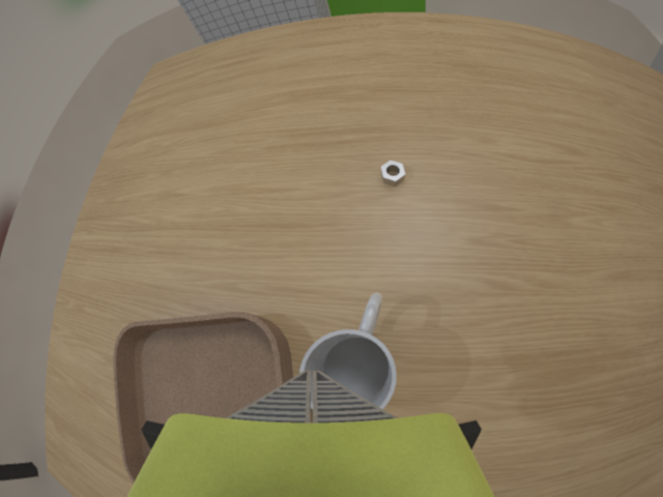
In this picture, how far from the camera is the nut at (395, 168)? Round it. 33 cm.
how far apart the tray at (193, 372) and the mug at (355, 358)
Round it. 19 cm.
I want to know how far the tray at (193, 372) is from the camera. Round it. 30 cm.
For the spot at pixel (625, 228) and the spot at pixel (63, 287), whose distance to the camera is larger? The spot at pixel (63, 287).
